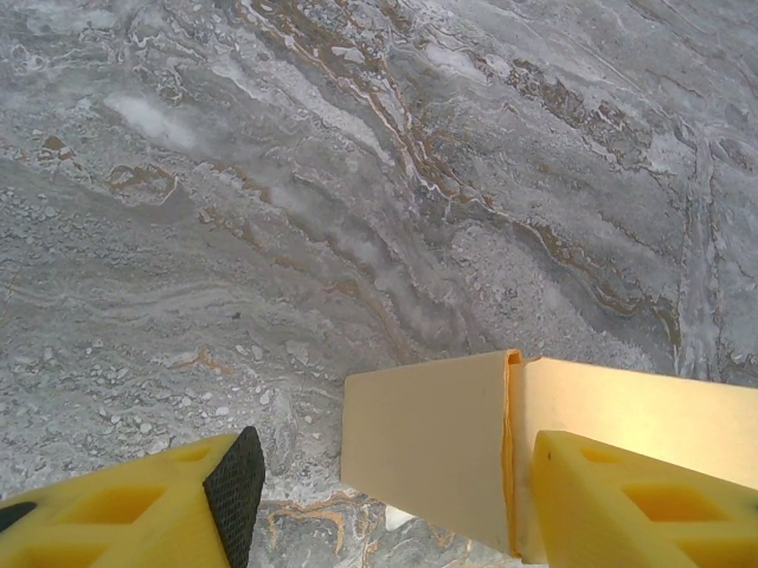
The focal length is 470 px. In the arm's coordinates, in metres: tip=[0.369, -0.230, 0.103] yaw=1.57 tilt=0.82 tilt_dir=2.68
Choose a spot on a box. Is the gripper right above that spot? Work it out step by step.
Box: pixel (426, 439)
Where the gripper would land: (286, 437)
Offset right in the image: about 0.023 m
Offset up in the image: about 0.002 m
Image right, in the arm's axes = (cos(yaw), sin(yaw)) = (cos(1.57), sin(1.57)) = (0.001, 1.000)
Image up, in the arm's axes = (-sin(yaw), cos(yaw)) = (-1.000, 0.001)
Move = offset right * image right + offset up * image up = 0.023 * (0.001, 1.000) + 0.002 * (-1.000, 0.001) = (-0.002, 0.023) m
New position = tip + move = (0.369, -0.230) + (-0.002, 0.023) = (0.367, -0.207) m
Distance to move = sqrt((-0.002)^2 + 0.023^2) = 0.023 m
Lined up (within 0.02 m)? 0.023 >= 0.02, so no
